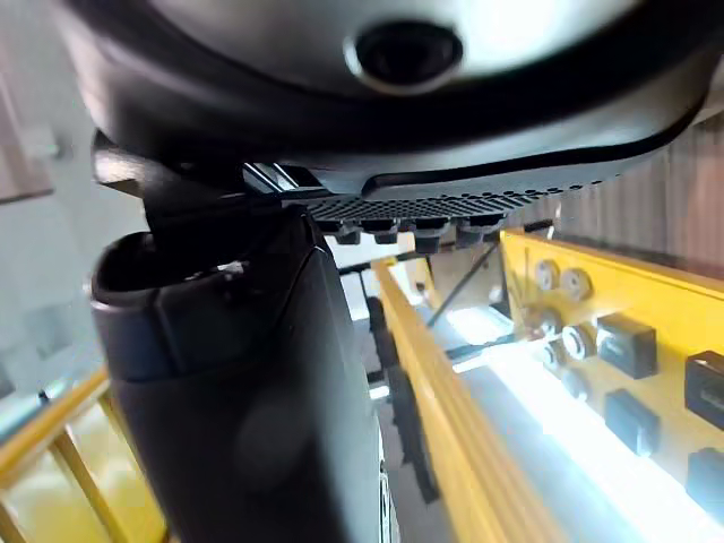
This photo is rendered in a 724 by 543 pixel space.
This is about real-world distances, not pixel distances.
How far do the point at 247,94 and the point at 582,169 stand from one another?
0.207ft

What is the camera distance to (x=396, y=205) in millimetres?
91

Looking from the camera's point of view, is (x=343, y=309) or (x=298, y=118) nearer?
(x=298, y=118)

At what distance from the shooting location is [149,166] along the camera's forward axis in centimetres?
6.1

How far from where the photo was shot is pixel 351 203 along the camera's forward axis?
0.089 m

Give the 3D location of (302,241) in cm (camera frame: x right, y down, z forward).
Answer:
(-1.3, -0.7, 6.8)

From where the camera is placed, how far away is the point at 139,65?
1.88 inches

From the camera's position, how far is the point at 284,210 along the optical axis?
7.1 cm

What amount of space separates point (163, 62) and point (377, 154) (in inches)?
1.34

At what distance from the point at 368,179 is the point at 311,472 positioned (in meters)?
0.058

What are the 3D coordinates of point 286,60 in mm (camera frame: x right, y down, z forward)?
(-12, -30, 48)

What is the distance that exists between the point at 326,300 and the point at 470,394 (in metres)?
0.363

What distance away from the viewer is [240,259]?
0.059m

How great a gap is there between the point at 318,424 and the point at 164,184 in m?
0.051

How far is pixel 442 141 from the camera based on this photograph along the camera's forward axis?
0.058 meters

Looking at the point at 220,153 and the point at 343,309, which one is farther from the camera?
the point at 343,309

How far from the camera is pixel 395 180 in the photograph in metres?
0.073

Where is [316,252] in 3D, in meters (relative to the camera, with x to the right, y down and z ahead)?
(-0.011, -0.005, 0.070)

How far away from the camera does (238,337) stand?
5.3cm

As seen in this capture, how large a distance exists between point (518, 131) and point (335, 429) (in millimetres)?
63
